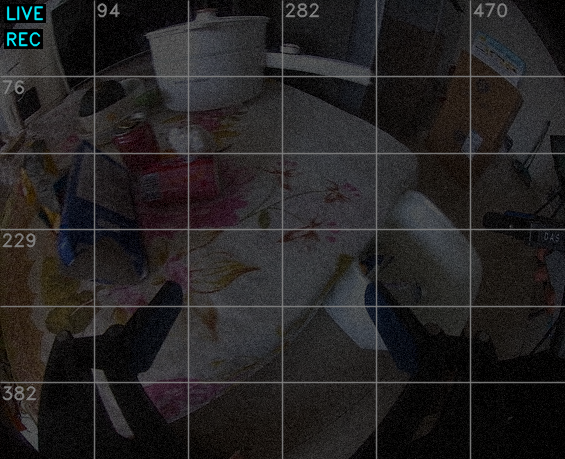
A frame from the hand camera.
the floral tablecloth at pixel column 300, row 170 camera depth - 27 cm
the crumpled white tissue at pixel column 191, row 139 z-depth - 21 cm
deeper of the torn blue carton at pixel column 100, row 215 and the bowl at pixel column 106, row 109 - The bowl
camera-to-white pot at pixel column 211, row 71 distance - 27 cm
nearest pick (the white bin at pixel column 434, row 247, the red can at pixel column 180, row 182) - The red can
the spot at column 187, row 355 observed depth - 15 cm
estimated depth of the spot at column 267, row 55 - 31 cm
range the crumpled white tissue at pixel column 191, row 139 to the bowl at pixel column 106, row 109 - 23 cm
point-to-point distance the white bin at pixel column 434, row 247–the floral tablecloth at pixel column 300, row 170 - 31 cm
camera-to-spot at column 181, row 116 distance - 35 cm
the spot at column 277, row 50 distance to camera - 31 cm
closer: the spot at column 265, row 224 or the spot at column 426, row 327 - The spot at column 426, row 327
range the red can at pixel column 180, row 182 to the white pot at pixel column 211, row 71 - 21 cm
